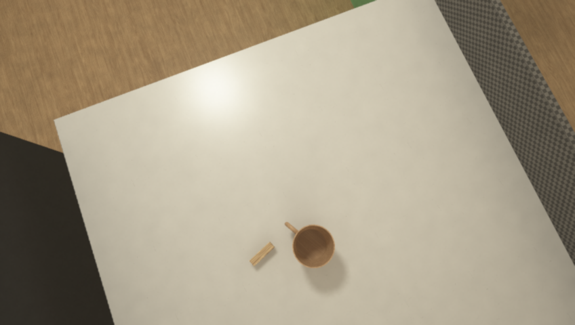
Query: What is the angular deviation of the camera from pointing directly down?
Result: ~10°
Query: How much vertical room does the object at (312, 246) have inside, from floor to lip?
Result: ~0.091 meters
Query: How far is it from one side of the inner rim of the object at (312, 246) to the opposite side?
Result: ~0.089 meters
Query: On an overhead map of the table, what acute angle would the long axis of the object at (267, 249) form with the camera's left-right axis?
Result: ~42°
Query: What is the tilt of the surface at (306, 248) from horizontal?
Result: ~0°
